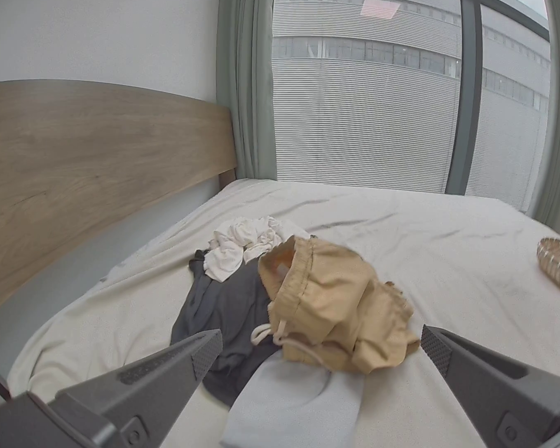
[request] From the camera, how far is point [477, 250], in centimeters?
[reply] 51.9
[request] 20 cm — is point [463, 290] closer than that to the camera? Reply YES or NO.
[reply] NO
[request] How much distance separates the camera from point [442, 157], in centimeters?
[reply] 124.6
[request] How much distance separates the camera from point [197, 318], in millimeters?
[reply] 336
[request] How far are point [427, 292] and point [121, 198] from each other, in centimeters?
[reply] 83.7
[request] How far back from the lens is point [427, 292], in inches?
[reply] 15.5
